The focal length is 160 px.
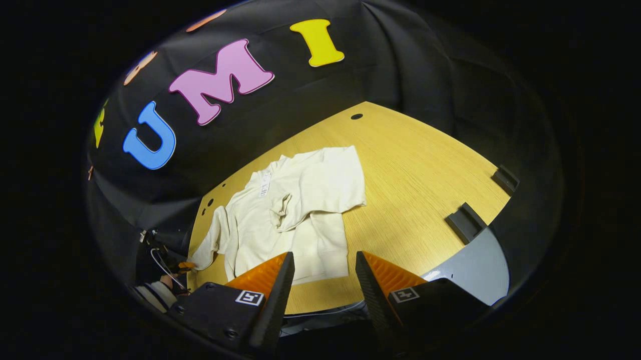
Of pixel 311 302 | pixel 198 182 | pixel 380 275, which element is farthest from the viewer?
pixel 198 182

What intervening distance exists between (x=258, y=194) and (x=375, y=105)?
66.8cm

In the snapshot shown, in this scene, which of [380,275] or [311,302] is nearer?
[380,275]

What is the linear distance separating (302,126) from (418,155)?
54.9cm

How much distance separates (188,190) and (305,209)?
0.800m

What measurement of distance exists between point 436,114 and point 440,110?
34mm

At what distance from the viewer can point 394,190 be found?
0.317 meters

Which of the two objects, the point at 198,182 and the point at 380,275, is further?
the point at 198,182

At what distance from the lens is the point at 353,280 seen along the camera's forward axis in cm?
22.4

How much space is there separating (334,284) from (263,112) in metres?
0.702

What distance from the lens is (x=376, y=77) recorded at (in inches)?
23.88

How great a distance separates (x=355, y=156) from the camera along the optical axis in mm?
423

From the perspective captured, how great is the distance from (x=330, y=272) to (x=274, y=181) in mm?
392

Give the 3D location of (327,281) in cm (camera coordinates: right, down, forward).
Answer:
(1.1, 20.0, 23.9)

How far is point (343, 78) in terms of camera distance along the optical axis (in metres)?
0.590

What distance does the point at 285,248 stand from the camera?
1.041ft

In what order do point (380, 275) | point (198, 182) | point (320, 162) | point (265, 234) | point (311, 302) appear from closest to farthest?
point (380, 275) < point (311, 302) < point (265, 234) < point (320, 162) < point (198, 182)

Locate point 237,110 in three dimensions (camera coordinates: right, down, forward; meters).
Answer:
(-0.340, -0.339, 0.526)

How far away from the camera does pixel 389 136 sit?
44.6 cm

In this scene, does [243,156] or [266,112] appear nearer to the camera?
[266,112]

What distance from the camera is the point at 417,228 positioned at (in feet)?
0.784

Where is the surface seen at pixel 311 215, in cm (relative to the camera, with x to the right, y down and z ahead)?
(-2.0, 7.3, 32.4)

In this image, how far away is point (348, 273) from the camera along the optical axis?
23.0 cm
